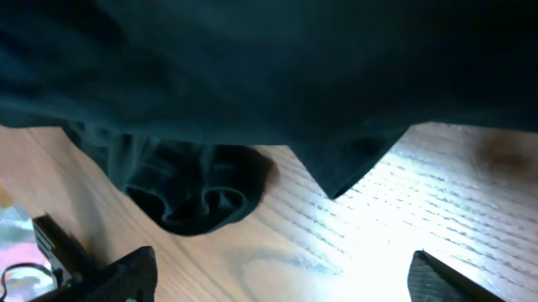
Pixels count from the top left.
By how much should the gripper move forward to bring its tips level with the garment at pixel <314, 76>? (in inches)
2.2 in

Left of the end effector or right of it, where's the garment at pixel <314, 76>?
Right

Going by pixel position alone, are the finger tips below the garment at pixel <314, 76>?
Yes

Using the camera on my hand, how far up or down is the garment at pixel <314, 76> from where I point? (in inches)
2.1 in up

